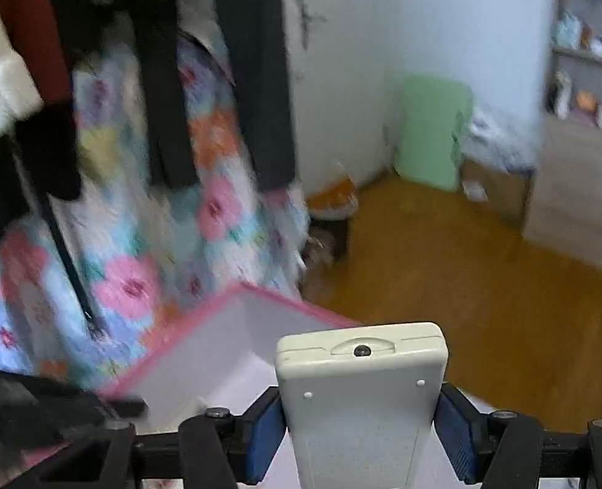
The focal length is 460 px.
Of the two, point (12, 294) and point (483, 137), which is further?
point (483, 137)

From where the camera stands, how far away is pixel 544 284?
169.0 centimetres

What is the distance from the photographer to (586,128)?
5.081 feet

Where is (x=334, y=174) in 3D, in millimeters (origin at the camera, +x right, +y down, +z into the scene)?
(125, -268, 1745)

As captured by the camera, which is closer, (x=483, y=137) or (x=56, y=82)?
(x=56, y=82)

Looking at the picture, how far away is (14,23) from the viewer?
50.3 centimetres

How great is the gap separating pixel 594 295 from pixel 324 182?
47.37 inches

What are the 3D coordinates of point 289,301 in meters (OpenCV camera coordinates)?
(-0.010, 0.051, 0.409)

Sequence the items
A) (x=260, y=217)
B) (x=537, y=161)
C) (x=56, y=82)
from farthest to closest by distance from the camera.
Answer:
(x=537, y=161)
(x=260, y=217)
(x=56, y=82)

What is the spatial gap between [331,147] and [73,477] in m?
2.121

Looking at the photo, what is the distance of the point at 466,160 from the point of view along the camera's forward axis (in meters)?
2.150

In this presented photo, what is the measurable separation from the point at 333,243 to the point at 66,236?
3.786 feet

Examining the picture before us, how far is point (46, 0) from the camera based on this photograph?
1.700ft

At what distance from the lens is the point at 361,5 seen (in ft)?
6.289

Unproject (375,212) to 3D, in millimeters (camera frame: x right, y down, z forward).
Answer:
(361, -161, 2237)

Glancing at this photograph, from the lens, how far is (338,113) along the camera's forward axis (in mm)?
2086

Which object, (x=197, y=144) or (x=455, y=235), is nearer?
(x=197, y=144)

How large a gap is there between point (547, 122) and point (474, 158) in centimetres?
47.5

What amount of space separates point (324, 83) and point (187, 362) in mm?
1732

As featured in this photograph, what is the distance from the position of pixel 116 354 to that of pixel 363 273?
1084 mm

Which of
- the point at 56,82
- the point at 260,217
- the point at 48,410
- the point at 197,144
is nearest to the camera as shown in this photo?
the point at 48,410

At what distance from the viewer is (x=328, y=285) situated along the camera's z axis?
1.762 m

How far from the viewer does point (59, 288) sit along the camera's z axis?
0.864 metres
